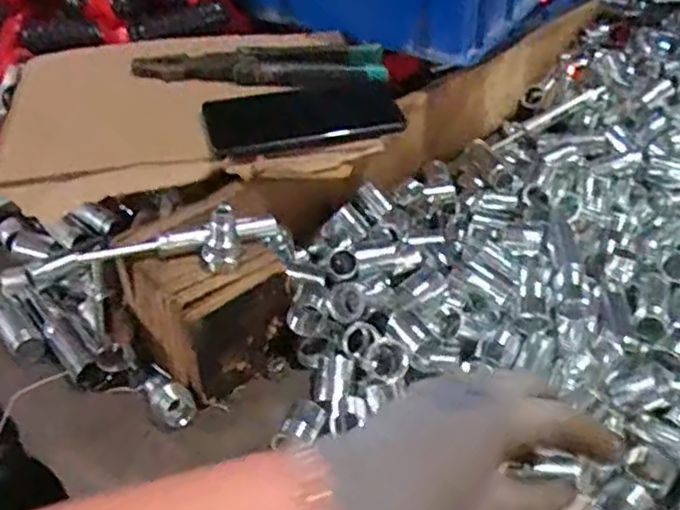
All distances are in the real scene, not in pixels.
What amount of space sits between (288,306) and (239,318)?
46 mm

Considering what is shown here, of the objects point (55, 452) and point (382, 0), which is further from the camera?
point (382, 0)

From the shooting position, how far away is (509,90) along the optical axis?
79.2 centimetres

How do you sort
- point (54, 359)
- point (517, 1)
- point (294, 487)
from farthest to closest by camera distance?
point (517, 1)
point (54, 359)
point (294, 487)

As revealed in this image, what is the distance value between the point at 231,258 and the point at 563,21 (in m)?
0.575

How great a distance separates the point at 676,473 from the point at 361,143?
12.97 inches

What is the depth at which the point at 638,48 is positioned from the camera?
0.787m

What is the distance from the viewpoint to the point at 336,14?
70.2 centimetres

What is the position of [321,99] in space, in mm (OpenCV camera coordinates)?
(-17, -140, 604)

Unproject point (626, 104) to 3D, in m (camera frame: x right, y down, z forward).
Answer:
(0.314, -0.165, 0.735)

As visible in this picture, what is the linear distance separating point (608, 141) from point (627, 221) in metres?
0.137

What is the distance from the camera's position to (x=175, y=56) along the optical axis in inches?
24.87

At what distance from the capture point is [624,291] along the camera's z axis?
0.527m

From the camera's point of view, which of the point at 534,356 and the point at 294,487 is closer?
the point at 294,487

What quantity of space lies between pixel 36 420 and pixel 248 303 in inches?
7.67

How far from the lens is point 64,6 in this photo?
0.795 m

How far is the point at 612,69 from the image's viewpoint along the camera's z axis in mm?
773

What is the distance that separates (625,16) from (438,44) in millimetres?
340

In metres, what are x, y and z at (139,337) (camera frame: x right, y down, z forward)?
(-0.154, 0.063, 0.514)

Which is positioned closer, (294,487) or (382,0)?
(294,487)

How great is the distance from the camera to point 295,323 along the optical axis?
1.623 ft

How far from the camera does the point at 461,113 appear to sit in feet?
2.391

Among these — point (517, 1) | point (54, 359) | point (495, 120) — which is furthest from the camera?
point (495, 120)
